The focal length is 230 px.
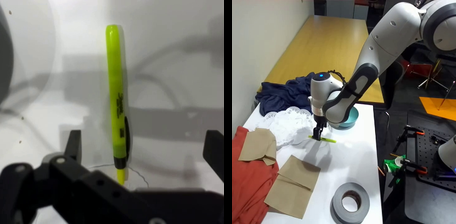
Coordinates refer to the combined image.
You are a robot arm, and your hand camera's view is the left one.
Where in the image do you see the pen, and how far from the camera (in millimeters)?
[116, 93], 212 millimeters

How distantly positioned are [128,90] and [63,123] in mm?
73

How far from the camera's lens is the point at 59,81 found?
213 mm

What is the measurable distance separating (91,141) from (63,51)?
0.094 meters

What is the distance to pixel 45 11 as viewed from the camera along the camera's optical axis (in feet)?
0.629

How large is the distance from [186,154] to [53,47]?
176 mm

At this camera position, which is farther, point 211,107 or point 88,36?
point 211,107

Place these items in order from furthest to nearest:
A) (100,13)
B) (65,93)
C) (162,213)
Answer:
(65,93) → (100,13) → (162,213)

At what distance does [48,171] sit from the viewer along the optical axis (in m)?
0.111

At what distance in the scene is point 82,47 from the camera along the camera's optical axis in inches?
8.03

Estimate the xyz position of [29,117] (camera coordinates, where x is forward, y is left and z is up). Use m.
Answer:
(0.222, 0.082, -0.005)

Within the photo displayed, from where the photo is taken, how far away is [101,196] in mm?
83

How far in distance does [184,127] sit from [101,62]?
0.359 feet

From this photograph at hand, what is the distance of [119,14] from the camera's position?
19.8cm

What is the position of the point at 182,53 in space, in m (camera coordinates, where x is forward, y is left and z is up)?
(0.214, -0.064, 0.054)

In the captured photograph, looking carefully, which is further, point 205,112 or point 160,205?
point 205,112

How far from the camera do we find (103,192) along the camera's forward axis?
0.085 meters

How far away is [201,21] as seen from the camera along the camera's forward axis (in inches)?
8.10
